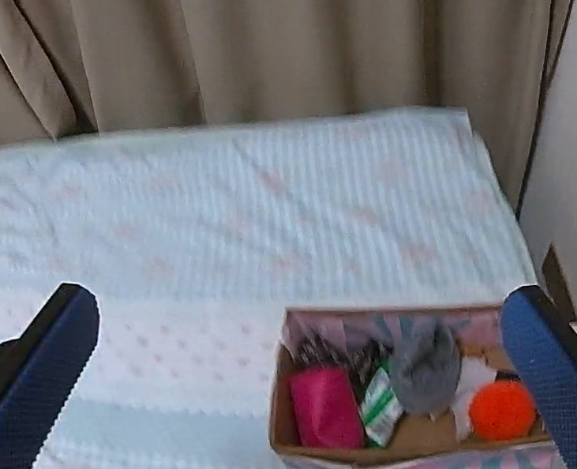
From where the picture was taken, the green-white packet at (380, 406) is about 52.6 cm away.
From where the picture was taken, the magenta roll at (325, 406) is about 49.1 cm away.
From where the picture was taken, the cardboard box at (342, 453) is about 45.0 cm away.
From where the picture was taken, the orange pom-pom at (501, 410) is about 47.2 cm away.
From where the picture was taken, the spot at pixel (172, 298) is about 73.4 cm away.
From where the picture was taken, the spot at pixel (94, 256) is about 81.0 cm away.
